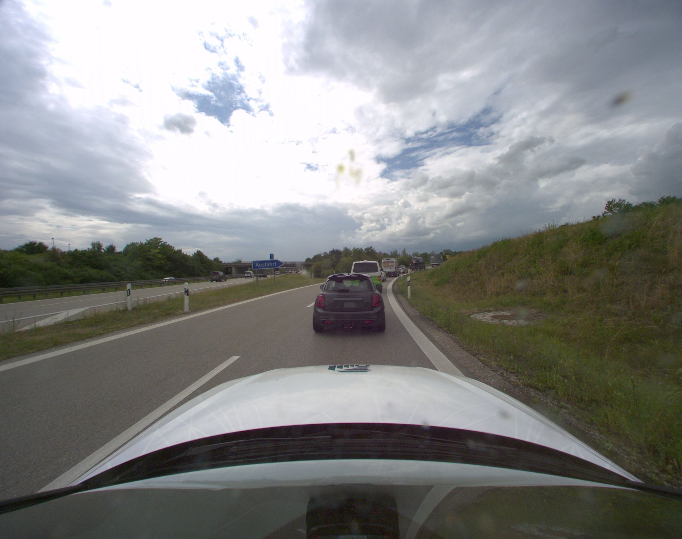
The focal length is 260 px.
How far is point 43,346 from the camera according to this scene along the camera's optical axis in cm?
517

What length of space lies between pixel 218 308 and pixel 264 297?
395 centimetres

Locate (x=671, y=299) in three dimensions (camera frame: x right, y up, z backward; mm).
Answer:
(6712, -642, -5266)

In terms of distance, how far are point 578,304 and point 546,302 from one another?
30.1 inches

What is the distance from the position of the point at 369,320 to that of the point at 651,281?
6.70m

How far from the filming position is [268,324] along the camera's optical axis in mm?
7213

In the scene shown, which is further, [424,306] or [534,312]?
[424,306]

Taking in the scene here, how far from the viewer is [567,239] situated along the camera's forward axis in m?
10.9

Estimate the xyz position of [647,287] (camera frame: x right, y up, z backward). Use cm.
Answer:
(715, -46, -604)

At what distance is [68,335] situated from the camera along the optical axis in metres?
5.97

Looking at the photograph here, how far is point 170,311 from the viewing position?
9180 mm

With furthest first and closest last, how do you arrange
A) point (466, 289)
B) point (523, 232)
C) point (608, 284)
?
point (523, 232) → point (466, 289) → point (608, 284)

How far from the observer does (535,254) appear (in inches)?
461

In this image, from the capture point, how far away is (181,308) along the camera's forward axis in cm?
1037

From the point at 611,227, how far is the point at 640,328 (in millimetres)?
5972

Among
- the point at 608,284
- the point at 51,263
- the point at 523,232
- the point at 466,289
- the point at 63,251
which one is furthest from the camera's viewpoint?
the point at 63,251

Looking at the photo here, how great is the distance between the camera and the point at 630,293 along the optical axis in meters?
6.15

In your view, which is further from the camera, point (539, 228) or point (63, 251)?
point (63, 251)

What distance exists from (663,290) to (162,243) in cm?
8892

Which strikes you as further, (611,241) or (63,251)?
(63,251)

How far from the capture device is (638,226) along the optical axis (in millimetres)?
8251

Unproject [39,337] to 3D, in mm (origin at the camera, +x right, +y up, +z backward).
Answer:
(-6911, -1546, -5750)

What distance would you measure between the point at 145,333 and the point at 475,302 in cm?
1102
